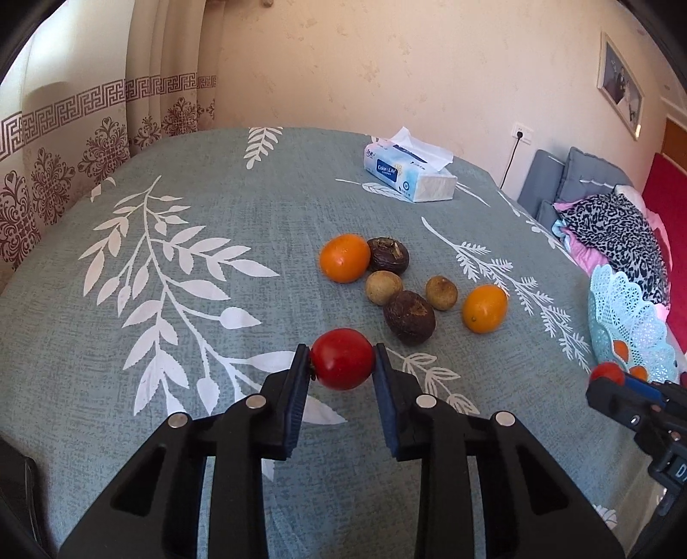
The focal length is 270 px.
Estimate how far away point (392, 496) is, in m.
0.101
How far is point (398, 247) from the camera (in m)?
0.217
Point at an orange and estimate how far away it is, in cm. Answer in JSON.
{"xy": [345, 257], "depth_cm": 19.6}
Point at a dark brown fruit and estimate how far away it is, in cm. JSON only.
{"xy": [389, 256], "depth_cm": 21.5}
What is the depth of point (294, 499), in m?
0.094
